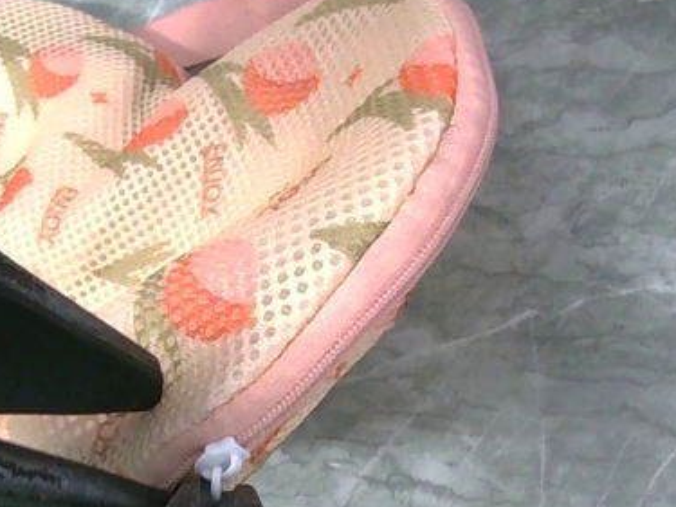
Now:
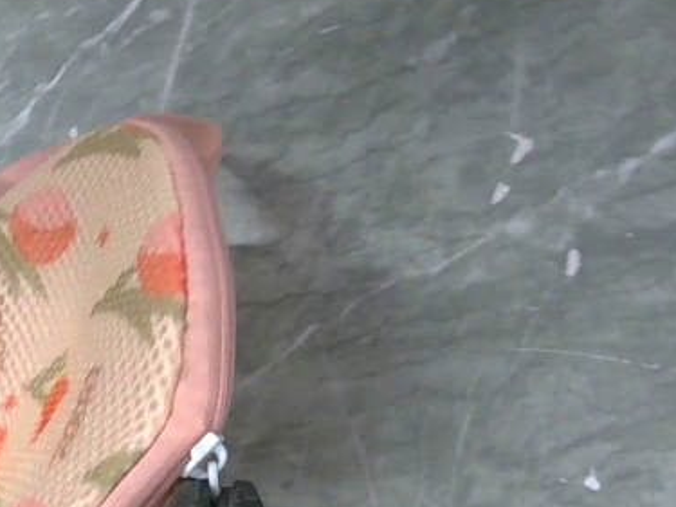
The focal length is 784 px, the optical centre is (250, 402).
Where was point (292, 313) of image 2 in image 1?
[513, 291]
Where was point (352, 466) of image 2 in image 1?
[529, 466]
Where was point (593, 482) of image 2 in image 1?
out of view
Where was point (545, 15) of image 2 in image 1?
out of view
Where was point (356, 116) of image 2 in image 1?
[649, 102]
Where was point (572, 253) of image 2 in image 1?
out of view
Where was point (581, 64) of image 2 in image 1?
out of view
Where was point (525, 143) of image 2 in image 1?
out of view
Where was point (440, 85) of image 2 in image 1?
out of view
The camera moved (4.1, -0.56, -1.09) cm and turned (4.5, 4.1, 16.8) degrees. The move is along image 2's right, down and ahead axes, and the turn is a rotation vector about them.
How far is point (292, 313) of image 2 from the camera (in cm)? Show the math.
Match in image 1: (513, 291)
Lens distortion: small
Corrected for the turn = (513, 291) rotated by (-4.5, -4.1, -16.8) degrees = (417, 293)
Disparity in x = 417 - 292 = 125 px
Pixels from centre = 417 - 250 = 167 px
Depth = (focal length × move right - pixels from centre × move ahead) / disparity = (784 × 4.1 - 167 × (-1.09)) / 125 = (3214.4 - (-182.03)) / 125 = 3396.43 / 125 = 27.2 cm
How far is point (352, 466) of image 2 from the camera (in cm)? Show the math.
Match in image 1: (529, 466)
Lens distortion: small
Corrected for the turn = (529, 466) rotated by (-4.5, -4.1, -16.8) degrees = (485, 451)
Disparity in x = 485 - 352 = 133 px
Pixels from centre = 485 - 250 = 235 px
Depth = (focal length × move right - pixels from centre × move ahead) / disparity = (784 × 4.1 - 235 × (-1.09)) / 133 = (3214.4 - (-256.15)) / 133 = 3470.55 / 133 = 26.1 cm
